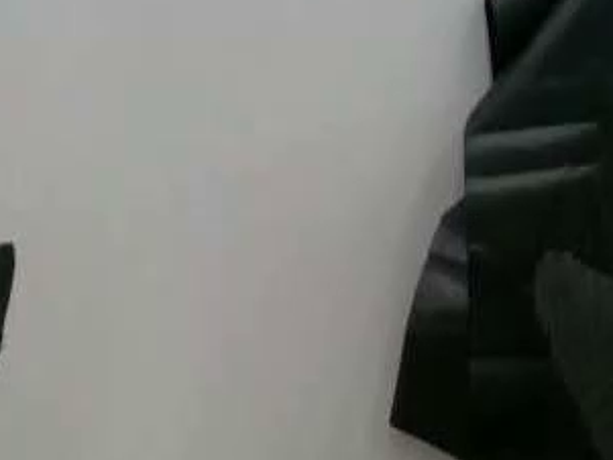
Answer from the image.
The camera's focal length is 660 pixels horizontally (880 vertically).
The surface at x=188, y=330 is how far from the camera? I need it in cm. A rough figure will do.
48
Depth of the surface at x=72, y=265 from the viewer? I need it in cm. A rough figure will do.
47
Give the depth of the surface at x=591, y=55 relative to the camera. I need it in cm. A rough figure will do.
44
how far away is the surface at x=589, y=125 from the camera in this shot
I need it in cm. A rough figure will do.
45
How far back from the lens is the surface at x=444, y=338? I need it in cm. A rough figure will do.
48
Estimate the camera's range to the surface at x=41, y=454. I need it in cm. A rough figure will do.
49
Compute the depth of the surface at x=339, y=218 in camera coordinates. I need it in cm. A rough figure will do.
47
